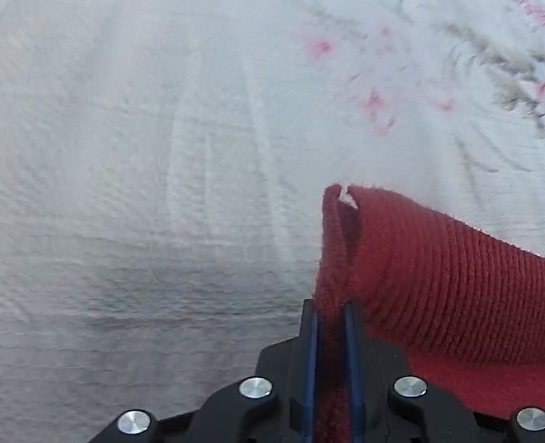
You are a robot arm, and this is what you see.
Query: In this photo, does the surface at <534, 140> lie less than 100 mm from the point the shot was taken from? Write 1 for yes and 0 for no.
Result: 0
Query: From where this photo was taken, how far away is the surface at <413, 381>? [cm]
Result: Around 7.8 cm.
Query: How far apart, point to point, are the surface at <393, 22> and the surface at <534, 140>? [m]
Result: I get 0.187 m.
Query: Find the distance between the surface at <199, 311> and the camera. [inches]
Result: It's about 7.2 in away.
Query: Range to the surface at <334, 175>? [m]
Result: About 0.244 m from the camera.
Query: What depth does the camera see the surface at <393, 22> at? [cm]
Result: Close to 33.8 cm.
